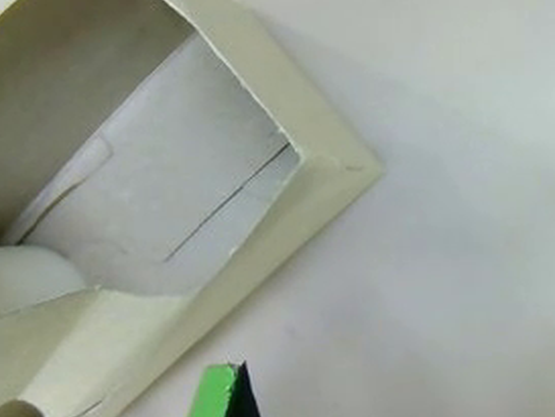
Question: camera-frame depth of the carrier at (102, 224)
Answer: 27.5 cm.

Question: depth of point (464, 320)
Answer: 23.0 cm.

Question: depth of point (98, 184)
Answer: 27.6 cm.

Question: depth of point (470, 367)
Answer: 22.9 cm.

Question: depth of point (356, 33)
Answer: 24.4 cm.

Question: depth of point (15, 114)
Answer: 22.7 cm.

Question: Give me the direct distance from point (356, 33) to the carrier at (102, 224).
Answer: 11.8 cm.

